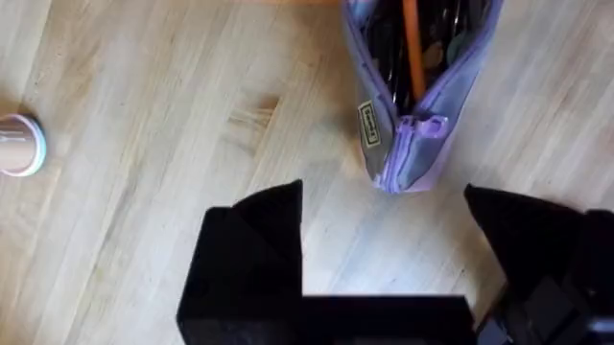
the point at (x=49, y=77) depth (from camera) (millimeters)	445
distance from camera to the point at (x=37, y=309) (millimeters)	475
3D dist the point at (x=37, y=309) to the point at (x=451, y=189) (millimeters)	550
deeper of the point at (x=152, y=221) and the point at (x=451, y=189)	point at (x=152, y=221)
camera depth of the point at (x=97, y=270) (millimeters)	450
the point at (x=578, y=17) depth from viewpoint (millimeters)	314
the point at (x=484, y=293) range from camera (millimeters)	350
